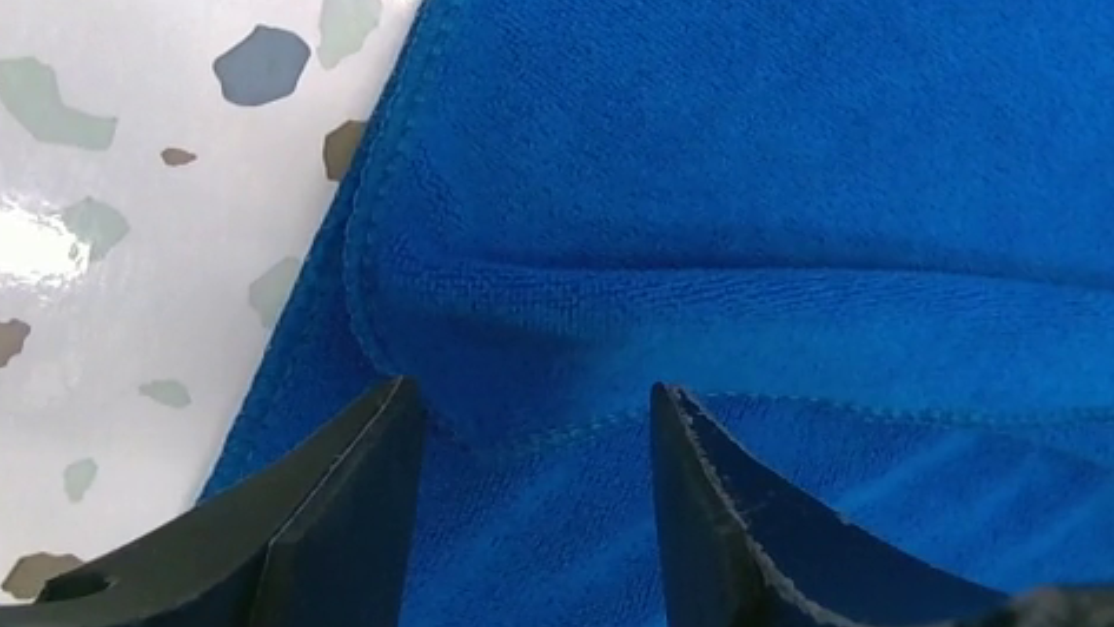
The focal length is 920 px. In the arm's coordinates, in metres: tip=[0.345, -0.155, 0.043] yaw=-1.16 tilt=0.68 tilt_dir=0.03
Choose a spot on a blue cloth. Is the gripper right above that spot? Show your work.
Blue cloth: pixel (858, 83)
Where the gripper would land: (500, 355)
Gap right in the image ≈ 0.073 m
Gap up in the image ≈ 0.049 m
Image right, in the arm's axes = (cos(yaw), sin(yaw)) = (cos(-1.16), sin(-1.16)) = (0.399, -0.917)
Image up, in the arm's axes = (-sin(yaw), cos(yaw)) = (0.917, 0.399)
Move = gap right * image right + gap up * image up = 0.073 * (0.399, -0.917) + 0.049 * (0.917, 0.399) = (0.074, -0.047) m
New position = tip + move = (0.345, -0.155) + (0.074, -0.047) = (0.419, -0.202) m
Distance to move = sqrt(0.074^2 + (-0.047)^2) = 0.088 m
Lined up (within 0.02 m)? 0.088 >= 0.02, so no
